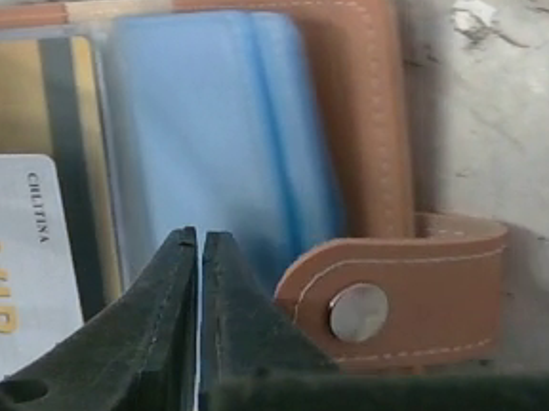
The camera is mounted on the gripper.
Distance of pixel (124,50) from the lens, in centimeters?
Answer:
16.4 centimeters
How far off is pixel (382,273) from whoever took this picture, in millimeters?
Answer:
115 millimeters
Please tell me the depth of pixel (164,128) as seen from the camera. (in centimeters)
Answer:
15.9 centimeters
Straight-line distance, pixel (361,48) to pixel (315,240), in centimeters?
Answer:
3.5 centimeters
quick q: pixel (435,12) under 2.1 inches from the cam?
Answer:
No
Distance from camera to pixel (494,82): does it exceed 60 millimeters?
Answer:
Yes
